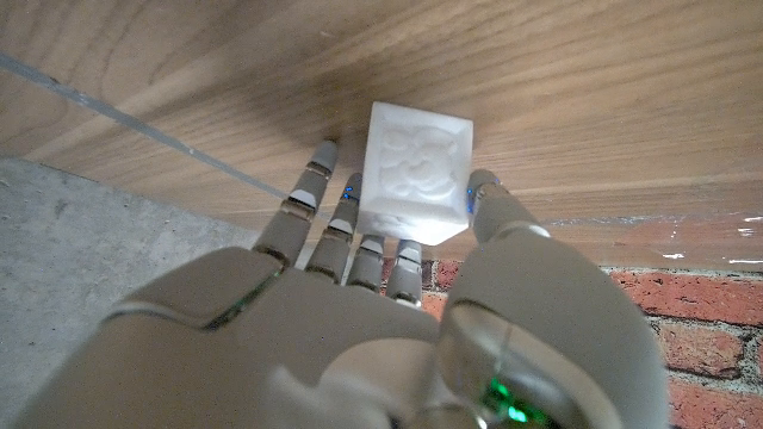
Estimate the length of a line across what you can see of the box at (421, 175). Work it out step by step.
True span ≈ 4.6 cm
Edges: (364, 168), (466, 181)
Span in the image = √((466 − 364)² + (181 − 168)²) = 103 px
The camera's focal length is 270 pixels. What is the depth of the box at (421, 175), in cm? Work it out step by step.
Depth = focal length × true span / span in the image = 270 × 4.6 / 103 = 12.1 cm
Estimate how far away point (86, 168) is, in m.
0.274
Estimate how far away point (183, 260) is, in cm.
40.7
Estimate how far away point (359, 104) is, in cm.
13.6
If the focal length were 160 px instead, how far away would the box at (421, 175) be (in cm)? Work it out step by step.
Depth = focal length × true span / span in the image = 160 × 4.6 / 103 = 7.1 cm
